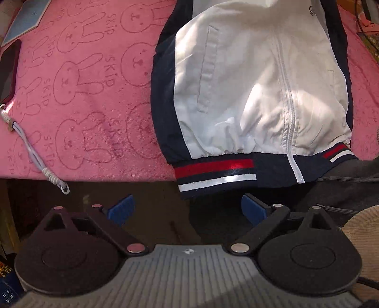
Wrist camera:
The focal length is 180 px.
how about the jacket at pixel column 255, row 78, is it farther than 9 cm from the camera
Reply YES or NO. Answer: YES.
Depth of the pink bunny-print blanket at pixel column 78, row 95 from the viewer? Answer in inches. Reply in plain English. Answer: The pink bunny-print blanket at pixel column 78, row 95 sits 8.6 in from the camera.
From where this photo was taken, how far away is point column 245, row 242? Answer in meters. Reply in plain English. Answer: Point column 245, row 242 lies at roughly 0.062 m from the camera.
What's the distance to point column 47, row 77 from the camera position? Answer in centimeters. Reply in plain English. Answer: The estimated depth of point column 47, row 77 from the camera is 20.9 cm.
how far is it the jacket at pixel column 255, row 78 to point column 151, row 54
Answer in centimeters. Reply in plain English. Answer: The distance from the jacket at pixel column 255, row 78 to point column 151, row 54 is 15.4 cm.
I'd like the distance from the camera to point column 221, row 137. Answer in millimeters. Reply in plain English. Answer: Relative to the camera, point column 221, row 137 sits at a depth of 206 mm.
